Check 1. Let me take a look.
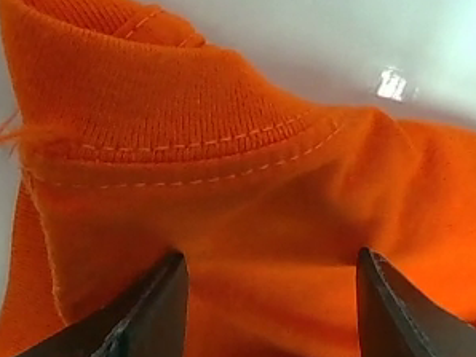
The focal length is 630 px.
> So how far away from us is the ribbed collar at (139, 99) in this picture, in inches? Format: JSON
{"estimate_in": 4.6}
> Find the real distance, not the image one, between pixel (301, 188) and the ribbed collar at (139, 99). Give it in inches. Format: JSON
{"estimate_in": 1.6}
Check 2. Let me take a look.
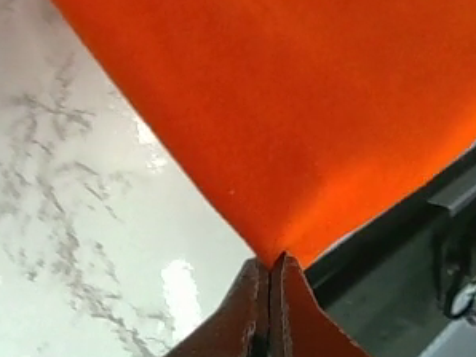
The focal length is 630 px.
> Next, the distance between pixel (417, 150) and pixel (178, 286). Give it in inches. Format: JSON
{"estimate_in": 6.1}
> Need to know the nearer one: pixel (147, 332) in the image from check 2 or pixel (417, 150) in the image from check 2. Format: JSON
{"estimate": "pixel (417, 150) in the image from check 2"}
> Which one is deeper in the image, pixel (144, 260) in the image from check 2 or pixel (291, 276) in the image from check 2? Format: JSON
{"estimate": "pixel (144, 260) in the image from check 2"}
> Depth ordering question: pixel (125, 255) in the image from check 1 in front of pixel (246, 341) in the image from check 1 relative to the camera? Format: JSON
{"estimate": true}
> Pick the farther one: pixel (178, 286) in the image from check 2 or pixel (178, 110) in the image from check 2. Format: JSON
{"estimate": "pixel (178, 286) in the image from check 2"}
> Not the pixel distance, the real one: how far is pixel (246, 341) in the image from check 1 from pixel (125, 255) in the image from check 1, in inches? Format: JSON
{"estimate_in": 1.9}
